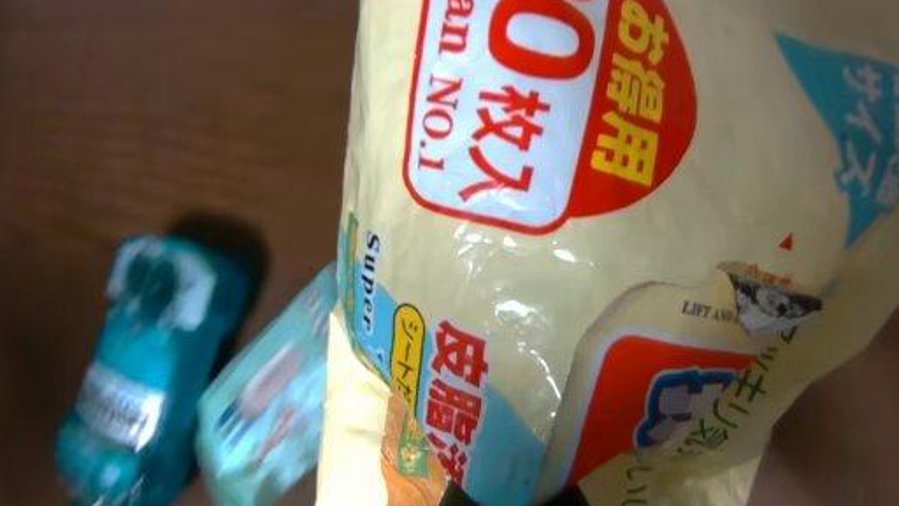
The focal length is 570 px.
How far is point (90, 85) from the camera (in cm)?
35.0
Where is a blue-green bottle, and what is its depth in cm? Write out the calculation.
Location: (178, 287)
Edge pixels: (80, 396), (192, 433)
Apparent size = √((192 − 80)² + (433 − 396)²) = 118 px
Physical size ≈ 5.9 cm
Distance = focal length × physical size ÷ apparent size = 570 × 5.9 ÷ 118 = 28.5 cm
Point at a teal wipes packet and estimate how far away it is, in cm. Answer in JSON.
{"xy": [264, 399], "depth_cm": 25.9}
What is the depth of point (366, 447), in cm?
10.3
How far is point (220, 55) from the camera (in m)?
0.323
